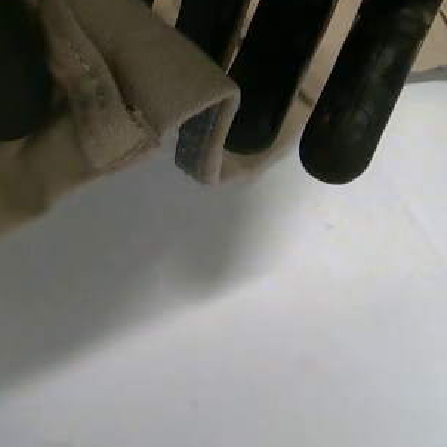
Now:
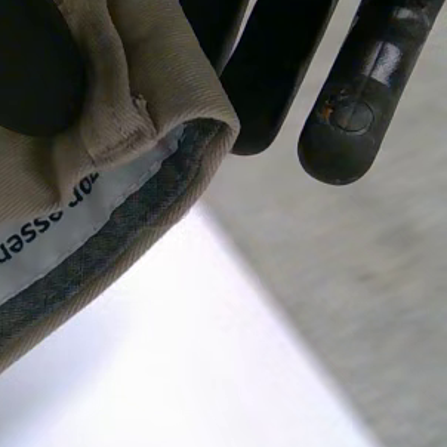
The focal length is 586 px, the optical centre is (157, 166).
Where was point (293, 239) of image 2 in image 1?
out of view
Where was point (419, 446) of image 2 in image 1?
out of view
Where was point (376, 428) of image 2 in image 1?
out of view
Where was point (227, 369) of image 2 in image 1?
out of view
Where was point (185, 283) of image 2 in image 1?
out of view
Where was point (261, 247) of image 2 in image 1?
out of view
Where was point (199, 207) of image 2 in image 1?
out of view
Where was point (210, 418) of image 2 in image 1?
out of view
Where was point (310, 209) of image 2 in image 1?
out of view
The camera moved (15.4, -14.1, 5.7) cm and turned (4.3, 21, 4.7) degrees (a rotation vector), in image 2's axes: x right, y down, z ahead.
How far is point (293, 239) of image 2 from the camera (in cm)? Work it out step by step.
In image 1: out of view, so can't triangulate
Estimated depth ≈ 64.3 cm
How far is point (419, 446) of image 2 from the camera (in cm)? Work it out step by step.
In image 1: out of view, so can't triangulate
Estimated depth ≈ 61.8 cm
